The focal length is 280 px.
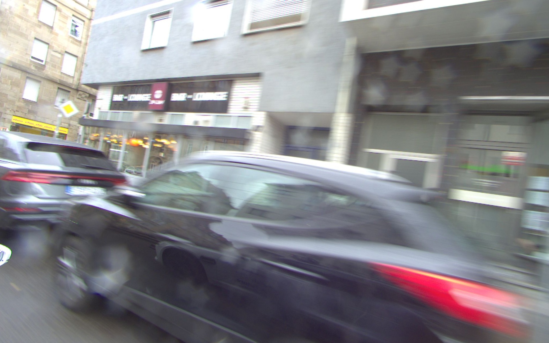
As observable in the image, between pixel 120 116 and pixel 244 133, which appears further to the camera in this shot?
pixel 120 116

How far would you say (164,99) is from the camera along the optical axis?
10.1 meters

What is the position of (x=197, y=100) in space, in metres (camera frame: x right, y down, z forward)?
(-2.60, -2.51, 9.36)

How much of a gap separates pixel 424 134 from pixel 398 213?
220 inches

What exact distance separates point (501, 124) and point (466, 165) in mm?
1508

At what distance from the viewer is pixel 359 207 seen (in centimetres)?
188

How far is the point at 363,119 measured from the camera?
661 centimetres

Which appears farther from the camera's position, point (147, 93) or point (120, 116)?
point (120, 116)

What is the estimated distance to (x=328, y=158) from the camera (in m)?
7.89

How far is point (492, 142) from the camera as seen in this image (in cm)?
681

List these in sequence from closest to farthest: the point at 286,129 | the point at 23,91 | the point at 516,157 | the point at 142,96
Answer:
the point at 516,157 < the point at 286,129 < the point at 142,96 < the point at 23,91

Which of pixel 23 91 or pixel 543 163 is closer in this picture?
pixel 543 163

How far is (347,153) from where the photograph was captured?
660 cm

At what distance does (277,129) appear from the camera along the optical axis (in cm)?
825

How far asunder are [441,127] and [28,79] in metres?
30.2

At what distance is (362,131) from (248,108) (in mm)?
3348

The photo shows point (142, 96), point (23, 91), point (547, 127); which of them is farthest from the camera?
point (23, 91)

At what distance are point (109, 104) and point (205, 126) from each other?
19.7 feet

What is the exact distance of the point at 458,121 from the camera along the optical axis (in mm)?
5531

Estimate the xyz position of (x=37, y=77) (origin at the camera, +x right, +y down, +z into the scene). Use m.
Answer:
(-19.90, -8.19, 23.57)

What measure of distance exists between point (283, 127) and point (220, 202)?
5.11m

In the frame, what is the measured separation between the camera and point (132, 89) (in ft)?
37.4

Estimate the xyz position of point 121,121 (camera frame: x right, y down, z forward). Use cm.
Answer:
(-636, -229, 1166)
